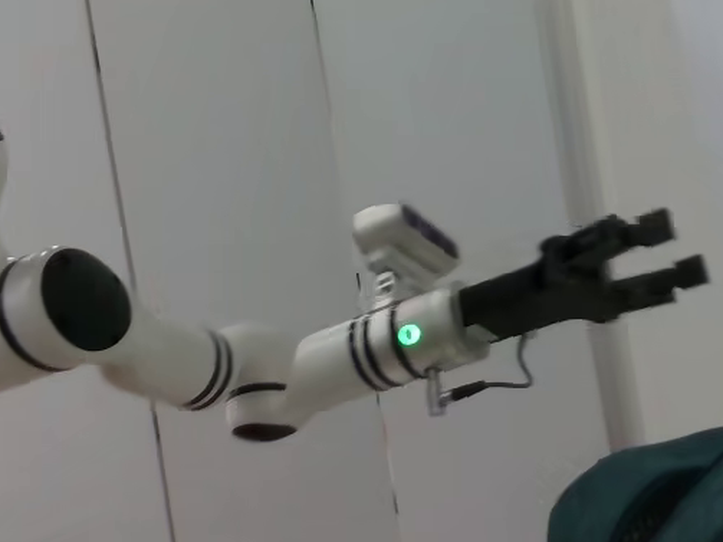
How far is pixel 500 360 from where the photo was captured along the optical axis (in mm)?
1482

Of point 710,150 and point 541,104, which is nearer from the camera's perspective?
point 710,150

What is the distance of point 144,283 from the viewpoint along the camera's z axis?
158.1 centimetres

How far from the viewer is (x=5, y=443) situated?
154.9 centimetres

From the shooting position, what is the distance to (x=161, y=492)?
154.3 cm

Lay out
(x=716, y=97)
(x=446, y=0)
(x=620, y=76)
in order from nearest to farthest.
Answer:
(x=716, y=97)
(x=620, y=76)
(x=446, y=0)

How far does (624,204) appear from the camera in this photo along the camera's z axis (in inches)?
51.44

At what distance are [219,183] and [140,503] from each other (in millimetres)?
581

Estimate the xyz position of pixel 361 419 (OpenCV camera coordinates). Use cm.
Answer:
(0.0, 26.4, 154.0)

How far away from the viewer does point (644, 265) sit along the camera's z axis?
1278 mm

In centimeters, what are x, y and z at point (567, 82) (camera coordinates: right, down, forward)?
(35.2, -32.2, 148.9)

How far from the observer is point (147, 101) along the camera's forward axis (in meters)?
1.596

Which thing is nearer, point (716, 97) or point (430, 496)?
point (716, 97)

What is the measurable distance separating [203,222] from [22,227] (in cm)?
31.6

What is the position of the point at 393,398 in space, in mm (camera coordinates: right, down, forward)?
(56, 226, 1525)

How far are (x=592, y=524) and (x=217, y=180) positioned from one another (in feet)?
4.248

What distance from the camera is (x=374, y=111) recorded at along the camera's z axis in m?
1.540

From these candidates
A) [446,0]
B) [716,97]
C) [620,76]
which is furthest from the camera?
[446,0]

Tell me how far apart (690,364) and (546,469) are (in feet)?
1.344

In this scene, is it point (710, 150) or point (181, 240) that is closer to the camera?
point (710, 150)

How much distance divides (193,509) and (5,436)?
0.348 metres

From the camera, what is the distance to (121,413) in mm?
1556

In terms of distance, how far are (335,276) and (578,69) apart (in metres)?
0.543
